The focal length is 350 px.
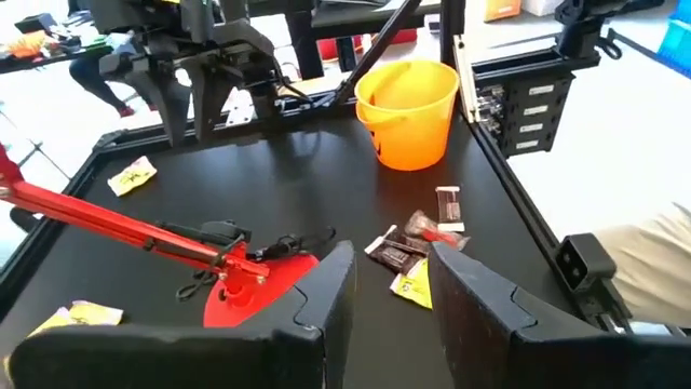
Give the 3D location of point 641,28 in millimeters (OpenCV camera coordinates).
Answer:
(2008, -1159, 2371)

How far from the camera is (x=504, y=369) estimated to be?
0.196 feet

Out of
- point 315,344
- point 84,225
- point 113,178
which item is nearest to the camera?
point 315,344

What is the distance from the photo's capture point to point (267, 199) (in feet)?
1.785

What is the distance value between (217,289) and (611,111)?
2.154 meters

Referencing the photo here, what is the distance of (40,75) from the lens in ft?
9.857

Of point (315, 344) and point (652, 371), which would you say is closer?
point (652, 371)

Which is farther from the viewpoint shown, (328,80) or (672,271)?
(328,80)

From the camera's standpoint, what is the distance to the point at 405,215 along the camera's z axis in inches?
18.74

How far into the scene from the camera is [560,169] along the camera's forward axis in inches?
62.47

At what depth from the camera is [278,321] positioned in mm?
60

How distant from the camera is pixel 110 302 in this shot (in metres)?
0.454

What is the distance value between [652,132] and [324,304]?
2.183 metres

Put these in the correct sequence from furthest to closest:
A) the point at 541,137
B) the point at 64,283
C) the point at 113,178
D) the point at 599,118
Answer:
the point at 599,118 → the point at 541,137 → the point at 113,178 → the point at 64,283

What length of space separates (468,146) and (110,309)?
0.550 metres

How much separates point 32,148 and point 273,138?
279.6 centimetres

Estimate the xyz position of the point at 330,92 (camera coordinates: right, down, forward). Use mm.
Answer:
(-36, -217, 719)

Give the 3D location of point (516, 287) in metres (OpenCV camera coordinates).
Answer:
(0.035, 0.019, 0.072)

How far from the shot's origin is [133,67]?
13.79 inches

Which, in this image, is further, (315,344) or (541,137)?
(541,137)

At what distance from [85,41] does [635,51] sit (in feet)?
10.301

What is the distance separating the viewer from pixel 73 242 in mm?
549

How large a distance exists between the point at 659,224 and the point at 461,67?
40.1cm
